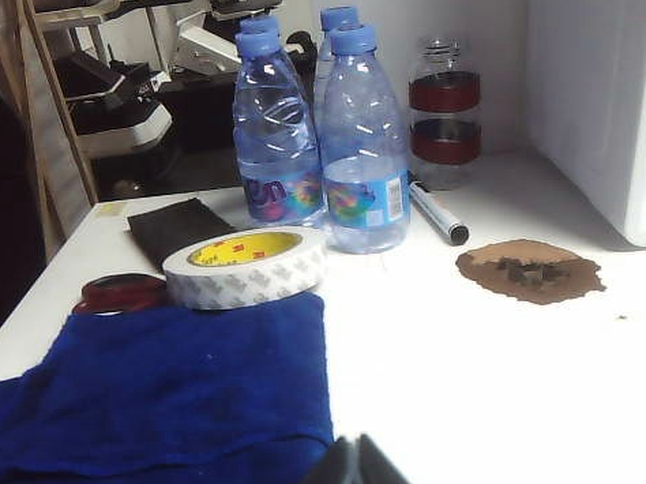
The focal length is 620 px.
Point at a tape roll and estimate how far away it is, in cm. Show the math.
Pixel: (254, 266)
Opposite edges: (168, 285), (324, 252)
Apparent size = √((324 - 168)² + (285 - 252)²) = 159 px
Real size ≈ 11.1 cm
Distance = focal length × real size / apparent size = 620 × 11.1 / 159 = 43.3 cm
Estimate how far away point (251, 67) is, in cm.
47.2
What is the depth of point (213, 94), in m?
3.31
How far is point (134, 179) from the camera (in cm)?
290.1
